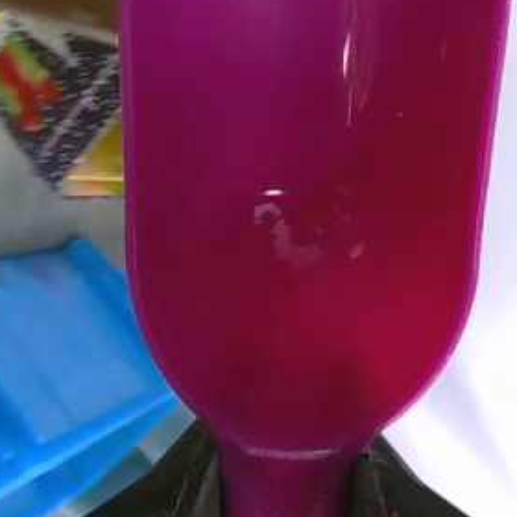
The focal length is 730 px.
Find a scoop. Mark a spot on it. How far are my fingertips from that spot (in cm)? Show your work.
Where the fingertips would meet: pixel (288, 415), depth: about 14.9 cm
Scoop: pixel (312, 28), depth: about 9.4 cm
Forward = object depth - fingertip depth = 9.4 - 14.9 = -5.5 cm
Right of the fingertips: about 0.4 cm
Down from the fingertips: about -5.7 cm
Total distance = sqrt(forward^2 + right^2 + down^2) = sqrt((-5.5)^2 + 0.4^2 + (-5.7)^2) = 7.9 cm
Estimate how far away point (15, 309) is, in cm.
35.5
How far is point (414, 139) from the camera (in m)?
0.102
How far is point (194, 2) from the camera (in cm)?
9.6
